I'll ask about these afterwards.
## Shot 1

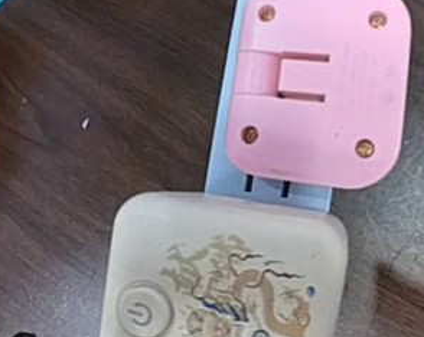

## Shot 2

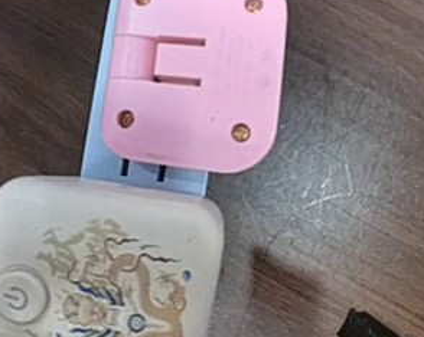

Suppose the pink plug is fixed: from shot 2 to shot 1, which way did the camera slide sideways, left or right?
left

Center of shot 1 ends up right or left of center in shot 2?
left

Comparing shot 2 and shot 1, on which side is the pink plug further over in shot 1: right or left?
right

